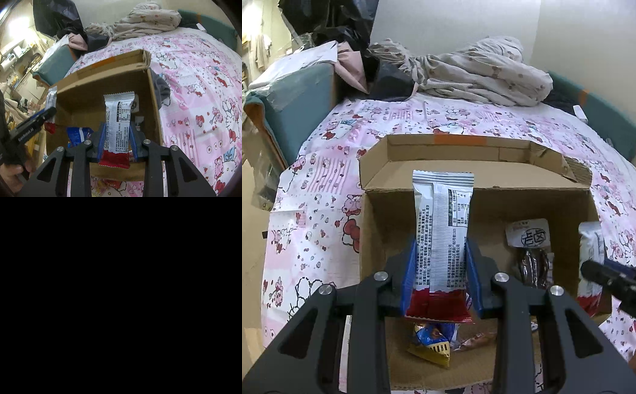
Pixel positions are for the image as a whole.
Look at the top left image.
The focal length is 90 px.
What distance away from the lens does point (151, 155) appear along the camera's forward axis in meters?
0.059

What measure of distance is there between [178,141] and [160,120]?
0.074 m

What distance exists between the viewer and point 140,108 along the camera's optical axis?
21.9cm

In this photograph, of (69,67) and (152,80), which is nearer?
(152,80)

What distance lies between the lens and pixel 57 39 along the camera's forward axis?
766 millimetres

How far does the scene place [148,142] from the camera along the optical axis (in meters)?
0.076

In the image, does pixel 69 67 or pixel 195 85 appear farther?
pixel 69 67

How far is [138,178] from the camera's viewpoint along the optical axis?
0.340 ft

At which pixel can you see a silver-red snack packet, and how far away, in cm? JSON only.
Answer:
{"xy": [118, 119], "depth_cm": 11.1}

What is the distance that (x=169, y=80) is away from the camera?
0.891ft

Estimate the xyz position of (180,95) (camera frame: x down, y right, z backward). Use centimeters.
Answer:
(-1.7, 18.7, -22.8)

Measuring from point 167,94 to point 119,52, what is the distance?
45.1 cm

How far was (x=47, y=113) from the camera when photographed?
0.478ft

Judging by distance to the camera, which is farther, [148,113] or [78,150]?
[148,113]

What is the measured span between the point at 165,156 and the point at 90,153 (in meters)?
0.066

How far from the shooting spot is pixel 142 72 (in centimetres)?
15.6

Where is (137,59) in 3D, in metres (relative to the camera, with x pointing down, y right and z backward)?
(-0.143, 0.073, -0.300)

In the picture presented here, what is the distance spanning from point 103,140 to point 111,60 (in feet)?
0.982
